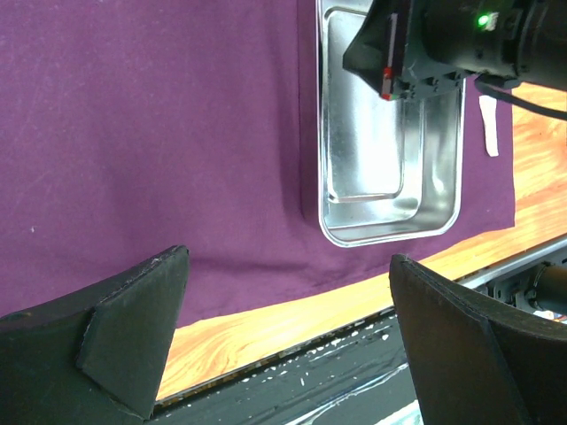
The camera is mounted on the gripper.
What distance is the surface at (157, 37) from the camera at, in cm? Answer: The depth is 25 centimeters.
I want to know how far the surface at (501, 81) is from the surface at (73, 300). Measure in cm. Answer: My estimate is 21 centimeters.
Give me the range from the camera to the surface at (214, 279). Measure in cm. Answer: It's roughly 28 centimeters from the lens.
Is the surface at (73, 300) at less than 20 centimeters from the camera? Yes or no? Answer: Yes.
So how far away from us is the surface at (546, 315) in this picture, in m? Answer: I'd estimate 0.48 meters.
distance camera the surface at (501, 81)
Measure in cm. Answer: The camera is 18 centimeters from the surface at (501, 81).
